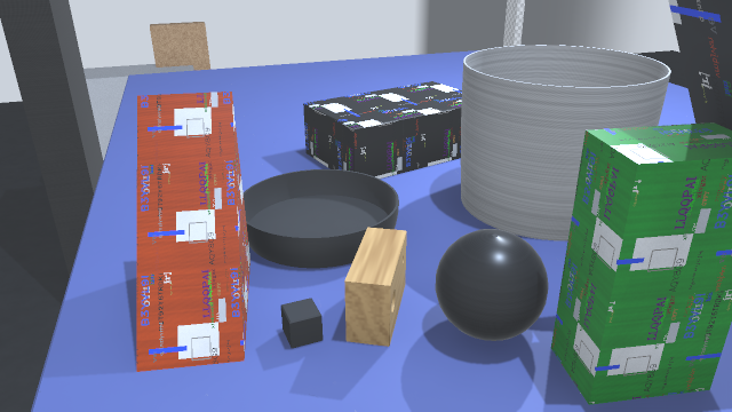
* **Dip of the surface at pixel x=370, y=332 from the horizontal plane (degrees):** 90
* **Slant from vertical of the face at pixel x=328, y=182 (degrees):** 8
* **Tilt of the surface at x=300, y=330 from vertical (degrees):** 0
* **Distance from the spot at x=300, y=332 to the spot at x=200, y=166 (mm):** 123
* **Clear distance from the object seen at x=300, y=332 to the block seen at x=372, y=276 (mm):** 14
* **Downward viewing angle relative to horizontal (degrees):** 26
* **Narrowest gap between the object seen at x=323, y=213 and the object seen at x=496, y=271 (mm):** 78
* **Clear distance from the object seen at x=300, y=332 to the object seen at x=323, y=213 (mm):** 61
